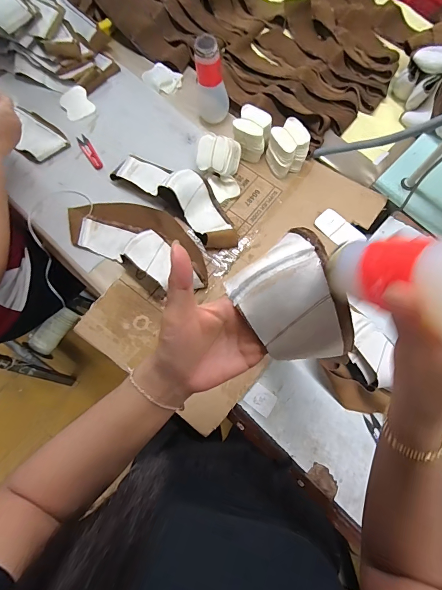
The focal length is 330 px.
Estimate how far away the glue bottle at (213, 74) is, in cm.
69.1
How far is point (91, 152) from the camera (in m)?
0.734
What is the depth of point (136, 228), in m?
0.637
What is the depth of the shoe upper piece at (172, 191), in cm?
68.5
